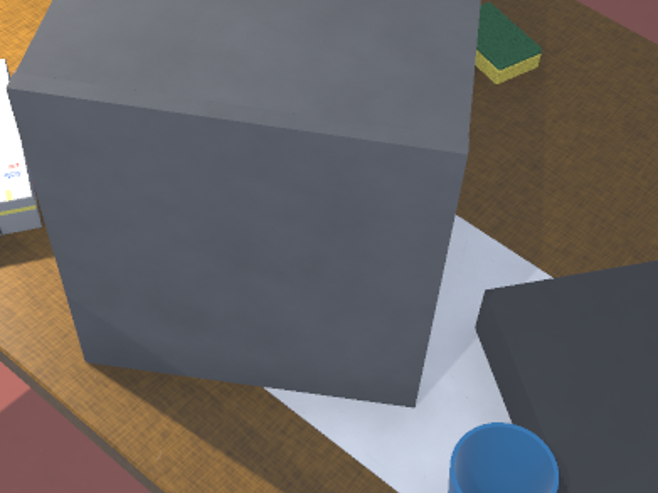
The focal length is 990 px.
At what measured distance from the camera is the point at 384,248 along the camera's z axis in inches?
24.88

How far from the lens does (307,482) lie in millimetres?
733

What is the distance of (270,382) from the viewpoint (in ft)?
2.549

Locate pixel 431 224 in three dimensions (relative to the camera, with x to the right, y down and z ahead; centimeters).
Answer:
(6.3, -1.3, 60.8)

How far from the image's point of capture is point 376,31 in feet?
2.051

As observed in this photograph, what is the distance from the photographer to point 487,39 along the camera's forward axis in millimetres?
1032

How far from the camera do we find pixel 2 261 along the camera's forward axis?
2.803 feet

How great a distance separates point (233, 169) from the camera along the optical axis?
0.598 m

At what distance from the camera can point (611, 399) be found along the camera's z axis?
72.2 cm

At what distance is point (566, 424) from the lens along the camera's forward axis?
70.7 cm
